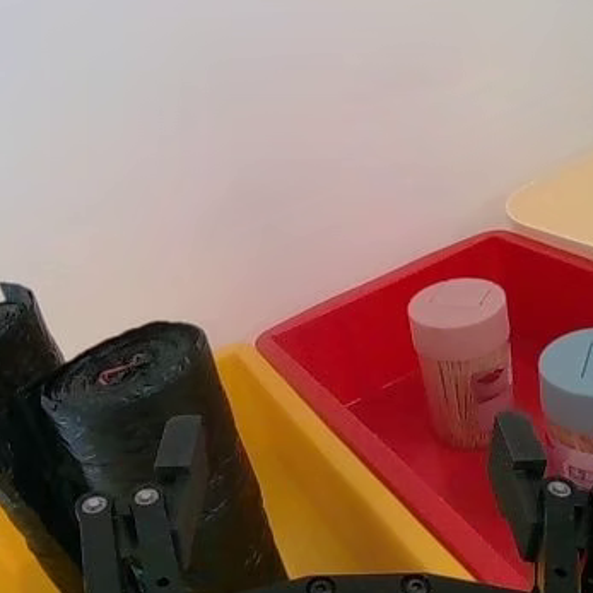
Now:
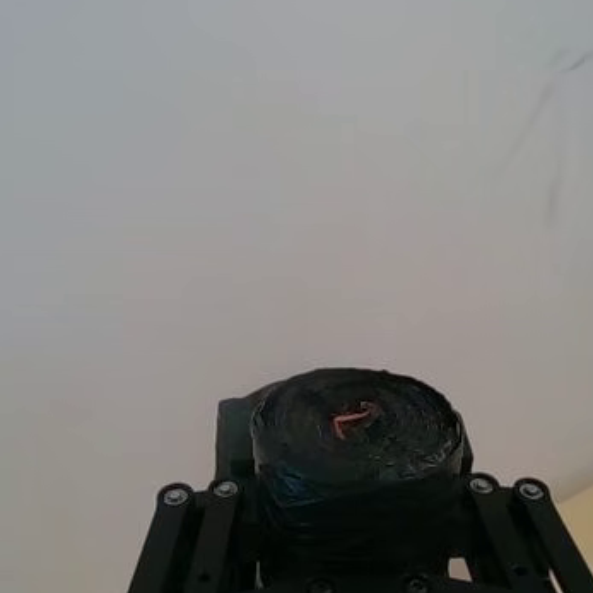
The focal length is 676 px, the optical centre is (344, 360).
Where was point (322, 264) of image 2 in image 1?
out of view
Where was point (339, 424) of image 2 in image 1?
moved
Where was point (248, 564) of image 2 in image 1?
moved
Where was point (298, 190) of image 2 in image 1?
out of view
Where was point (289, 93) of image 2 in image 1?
out of view
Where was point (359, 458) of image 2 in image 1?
moved
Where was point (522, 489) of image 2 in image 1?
on the gripper
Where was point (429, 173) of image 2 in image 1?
out of view
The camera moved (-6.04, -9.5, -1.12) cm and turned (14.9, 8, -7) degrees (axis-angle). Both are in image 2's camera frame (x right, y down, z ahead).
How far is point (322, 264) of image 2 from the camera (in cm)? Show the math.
Match in image 1: out of view, so can't triangulate
Estimated depth ≈ 41.7 cm
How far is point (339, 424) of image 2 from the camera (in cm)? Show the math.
Match in image 1: it moved, so can't triangulate
Estimated depth ≈ 15.2 cm
